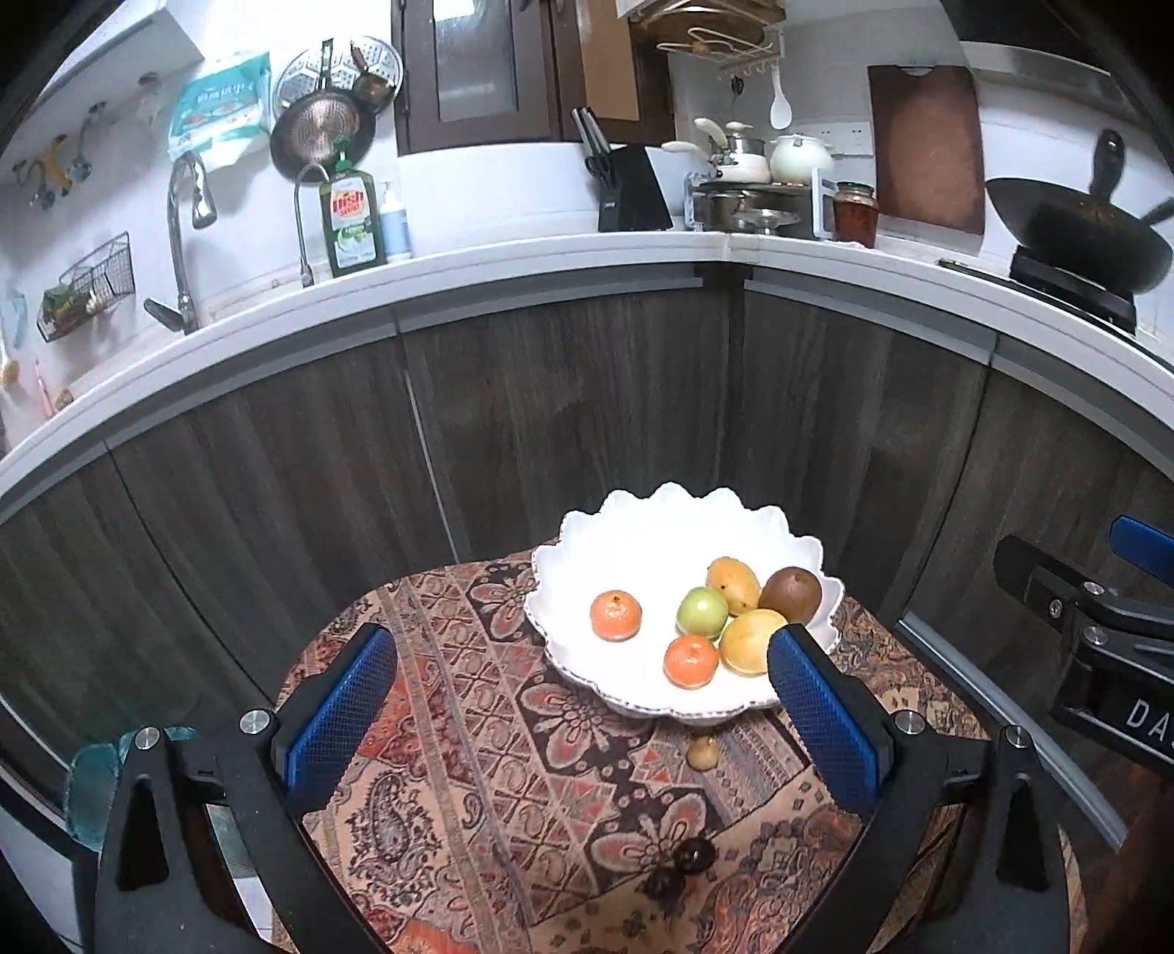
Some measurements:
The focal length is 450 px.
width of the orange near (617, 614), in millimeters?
Something like 46 mm.
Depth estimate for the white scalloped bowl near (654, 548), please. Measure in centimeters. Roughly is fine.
It's roughly 48 cm from the lens.
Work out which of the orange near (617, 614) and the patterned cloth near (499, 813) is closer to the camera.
The patterned cloth is closer.
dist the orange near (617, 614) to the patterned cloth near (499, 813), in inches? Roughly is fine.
Close to 8 in.
